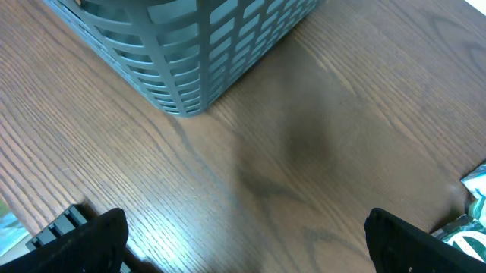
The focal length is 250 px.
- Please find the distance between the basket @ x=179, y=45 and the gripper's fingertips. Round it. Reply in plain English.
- The basket is 5 inches away.
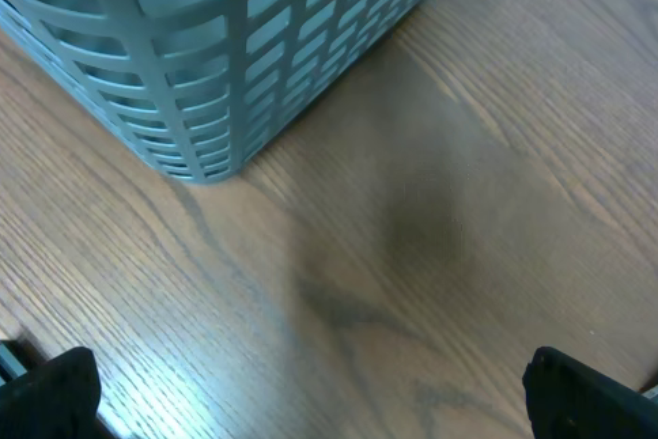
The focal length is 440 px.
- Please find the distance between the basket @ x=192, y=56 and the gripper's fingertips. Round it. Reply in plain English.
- The basket is 5 inches away.
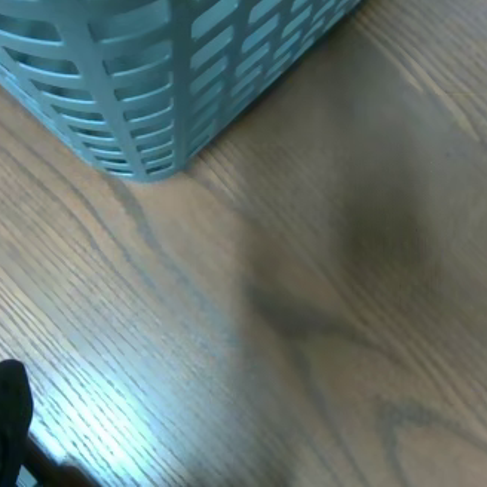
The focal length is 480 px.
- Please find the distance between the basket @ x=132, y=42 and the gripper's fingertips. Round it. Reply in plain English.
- The basket is 5 inches away.
